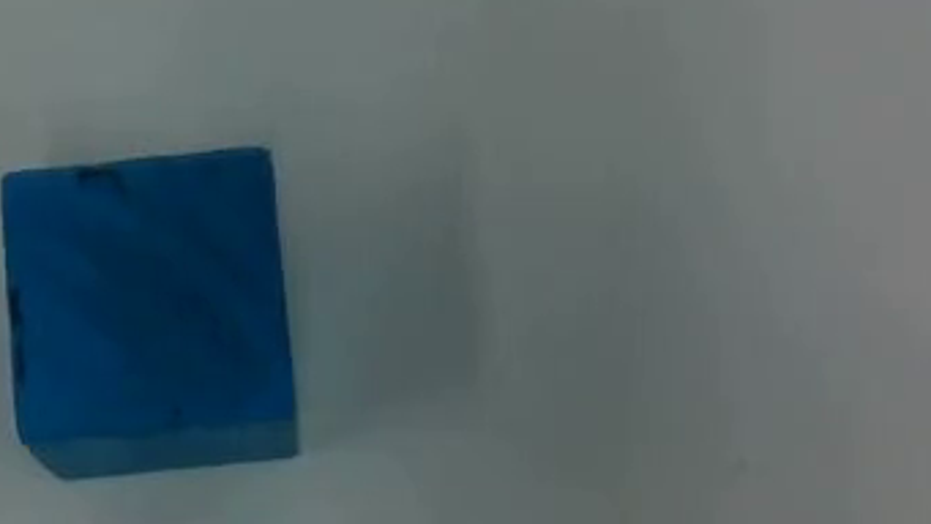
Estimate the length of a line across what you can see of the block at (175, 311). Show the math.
True size ≈ 4.9 cm
Edges: (12, 328), (284, 301)
Apparent size = √((284 − 12)² + (328 − 301)²) = 273 px
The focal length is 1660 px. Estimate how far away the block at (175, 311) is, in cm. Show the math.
Distance from the camera = focal length × true size / apparent size = 1660 × 4.9 / 273 = 29.8 cm
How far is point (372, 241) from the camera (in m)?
0.347
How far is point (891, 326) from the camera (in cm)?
33.9
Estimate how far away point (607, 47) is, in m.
0.352
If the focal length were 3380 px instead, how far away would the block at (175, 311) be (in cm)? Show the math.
Distance from the camera = focal length × true size / apparent size = 3380 × 4.9 / 273 = 60.7 cm
